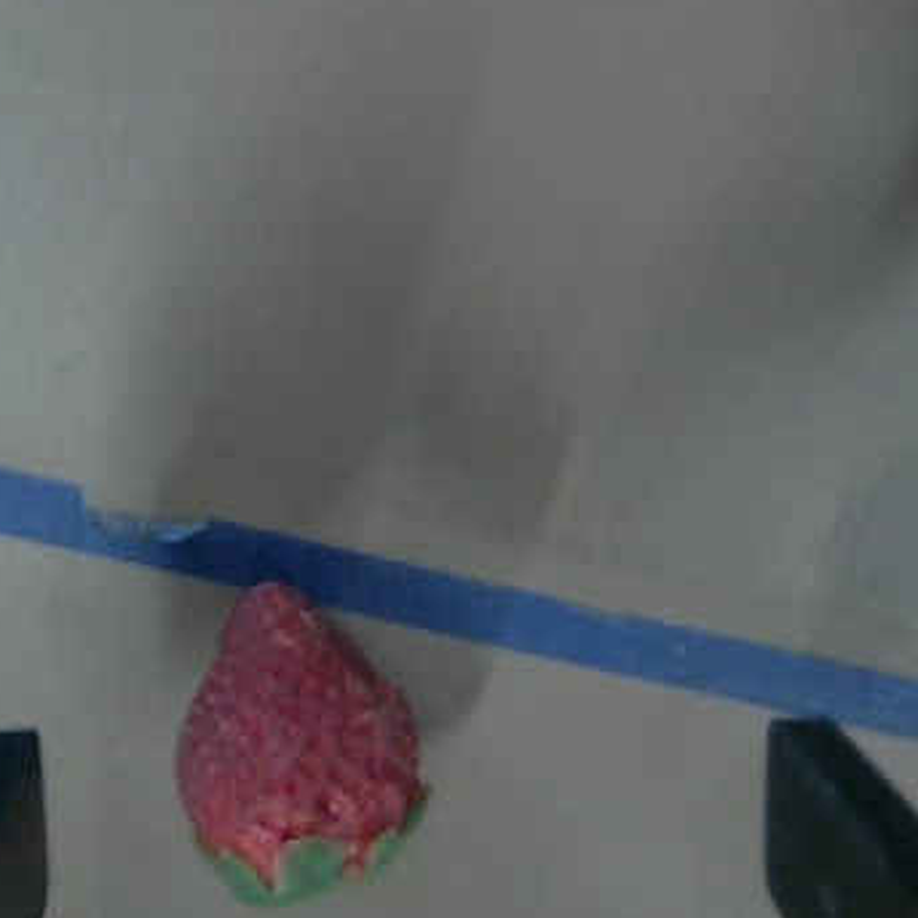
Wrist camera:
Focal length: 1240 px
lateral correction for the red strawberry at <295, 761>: left
